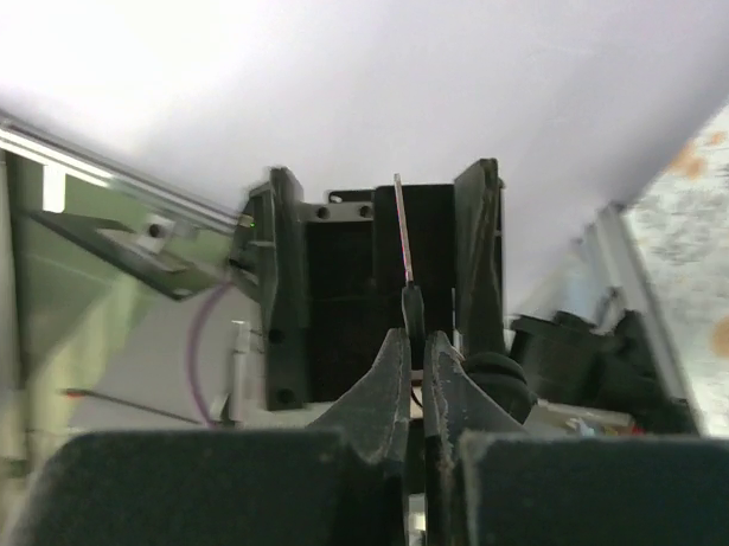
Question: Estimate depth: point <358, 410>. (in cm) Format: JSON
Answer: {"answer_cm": 8.6}

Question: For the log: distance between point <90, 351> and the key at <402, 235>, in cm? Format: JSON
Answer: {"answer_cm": 384.6}

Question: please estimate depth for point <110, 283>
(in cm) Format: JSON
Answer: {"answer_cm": 318.5}

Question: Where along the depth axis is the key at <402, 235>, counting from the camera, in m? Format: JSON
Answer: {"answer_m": 0.229}

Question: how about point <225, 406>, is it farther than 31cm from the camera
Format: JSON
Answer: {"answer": true}

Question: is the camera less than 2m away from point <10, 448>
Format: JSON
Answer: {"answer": false}

